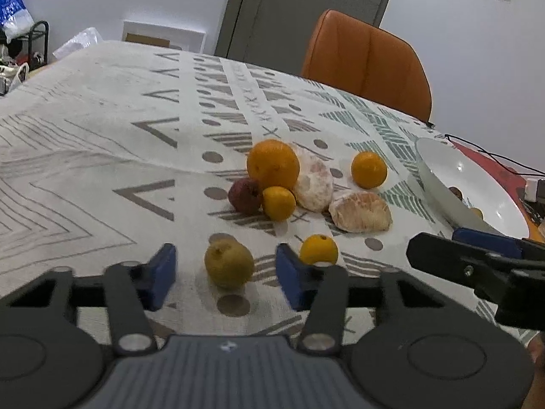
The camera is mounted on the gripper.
The direct distance between the dark red fruit at (245, 195) and the desk at (62, 147) works out to 15 centimetres.
Measured in 3D, the distance from the small mandarin at (279, 203) to the yellowish pear at (229, 262) is 8 centimetres.
